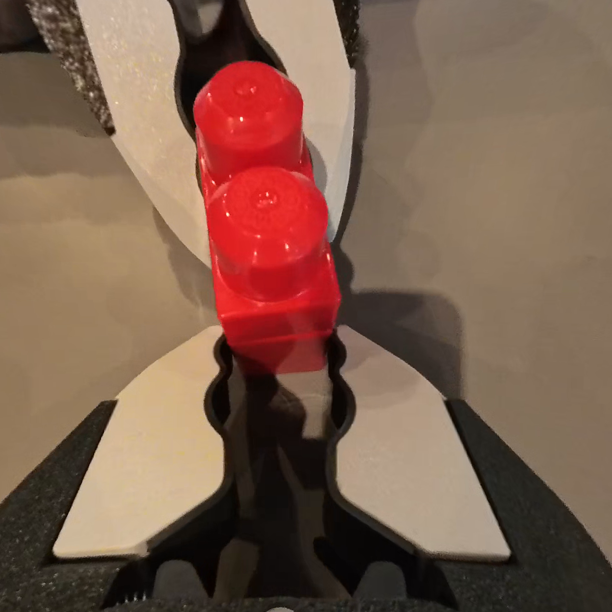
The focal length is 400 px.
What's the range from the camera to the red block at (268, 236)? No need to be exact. ~8 cm
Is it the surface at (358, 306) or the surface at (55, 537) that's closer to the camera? the surface at (55, 537)
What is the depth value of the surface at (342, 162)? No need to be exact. ~15 cm
